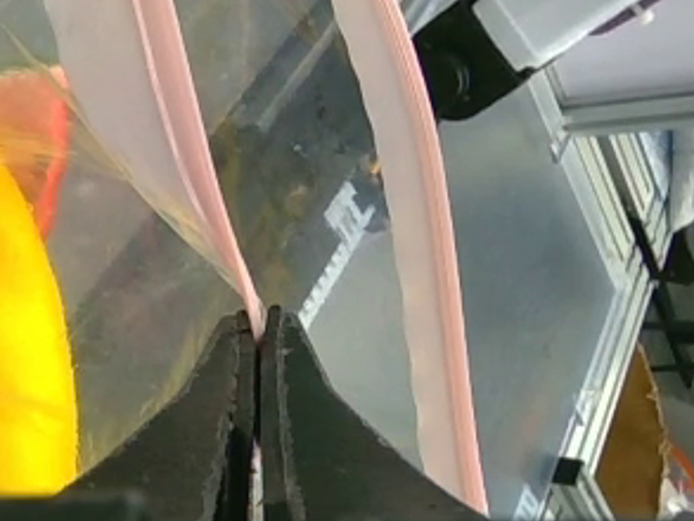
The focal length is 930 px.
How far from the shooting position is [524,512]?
34.47 inches

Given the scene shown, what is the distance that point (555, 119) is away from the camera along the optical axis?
3.080ft

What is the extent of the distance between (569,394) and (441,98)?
48.6 centimetres

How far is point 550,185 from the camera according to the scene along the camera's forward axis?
92.7 centimetres

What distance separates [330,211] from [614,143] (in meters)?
0.520

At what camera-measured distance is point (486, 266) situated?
2.703 ft

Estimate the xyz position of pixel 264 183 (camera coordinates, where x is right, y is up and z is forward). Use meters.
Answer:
(-0.054, 0.050, 0.593)

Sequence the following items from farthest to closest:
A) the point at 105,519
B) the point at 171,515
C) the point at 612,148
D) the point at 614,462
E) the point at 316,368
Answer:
1. the point at 614,462
2. the point at 612,148
3. the point at 316,368
4. the point at 171,515
5. the point at 105,519

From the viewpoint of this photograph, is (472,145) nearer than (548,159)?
Yes

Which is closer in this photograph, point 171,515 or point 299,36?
point 171,515

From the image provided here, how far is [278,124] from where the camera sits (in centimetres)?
60.6

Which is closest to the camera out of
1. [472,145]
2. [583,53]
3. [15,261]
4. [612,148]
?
[15,261]

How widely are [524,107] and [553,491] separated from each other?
1.211 feet

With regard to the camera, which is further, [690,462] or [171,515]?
[690,462]

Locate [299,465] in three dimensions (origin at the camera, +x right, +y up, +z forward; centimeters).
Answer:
(-0.5, -1.9, 8.8)

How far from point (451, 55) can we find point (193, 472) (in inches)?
19.32

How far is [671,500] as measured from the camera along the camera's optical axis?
56.21 inches

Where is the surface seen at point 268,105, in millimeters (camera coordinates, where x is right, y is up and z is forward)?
(-51, 101, 598)

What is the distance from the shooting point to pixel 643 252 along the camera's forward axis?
1126 mm

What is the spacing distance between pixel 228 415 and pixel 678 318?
3347mm

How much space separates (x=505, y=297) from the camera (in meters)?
0.851

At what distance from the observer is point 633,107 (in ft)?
3.039

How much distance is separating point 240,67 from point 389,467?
51.3 centimetres
